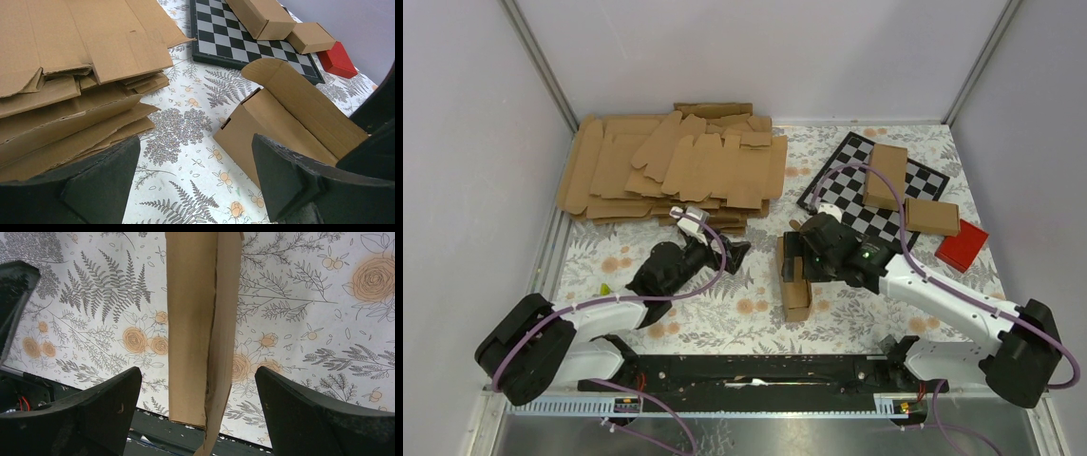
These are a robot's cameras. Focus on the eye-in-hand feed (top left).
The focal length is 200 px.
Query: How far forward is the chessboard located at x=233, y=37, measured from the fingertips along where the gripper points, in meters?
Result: Roughly 0.333 m
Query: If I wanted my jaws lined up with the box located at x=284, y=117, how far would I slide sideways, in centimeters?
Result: 10.9 cm to the right
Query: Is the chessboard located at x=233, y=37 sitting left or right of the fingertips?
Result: Right
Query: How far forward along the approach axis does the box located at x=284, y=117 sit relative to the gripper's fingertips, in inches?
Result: Roughly 3.0 in
